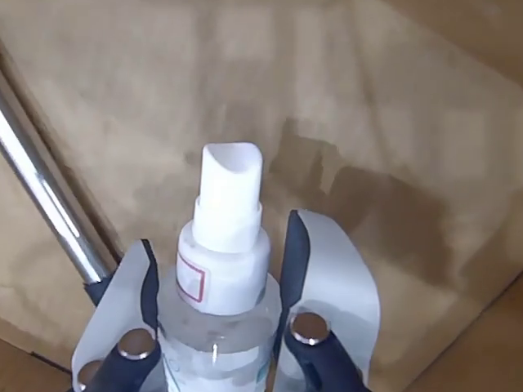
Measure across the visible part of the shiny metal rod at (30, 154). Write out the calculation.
Actual span ≈ 1.5 cm
Endpoints: (11, 166), (45, 145)
Apparent span = √((45 − 11)² + (166 − 145)²) = 40 px
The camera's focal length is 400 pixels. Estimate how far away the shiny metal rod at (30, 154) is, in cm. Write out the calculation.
Distance from the camera = focal length × actual span ÷ apparent span = 400 × 1.5 ÷ 40 = 15.0 cm
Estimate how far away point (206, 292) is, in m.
0.099
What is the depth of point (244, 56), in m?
0.136
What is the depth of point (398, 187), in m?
0.148
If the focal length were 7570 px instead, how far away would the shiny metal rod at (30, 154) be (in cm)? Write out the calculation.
Distance from the camera = focal length × actual span ÷ apparent span = 7570 × 1.5 ÷ 40 = 283.9 cm
